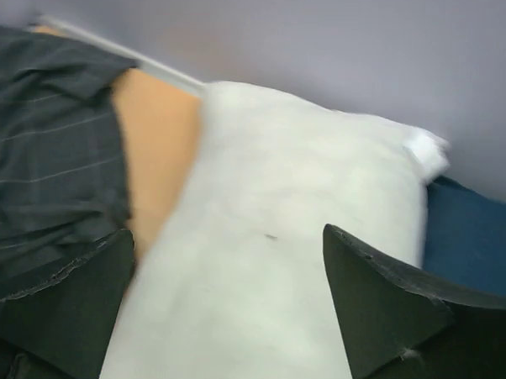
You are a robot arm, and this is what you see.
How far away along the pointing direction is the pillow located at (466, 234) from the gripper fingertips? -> It's 16.1 centimeters.
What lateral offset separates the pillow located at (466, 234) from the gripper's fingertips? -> That's 31.5 centimeters right.
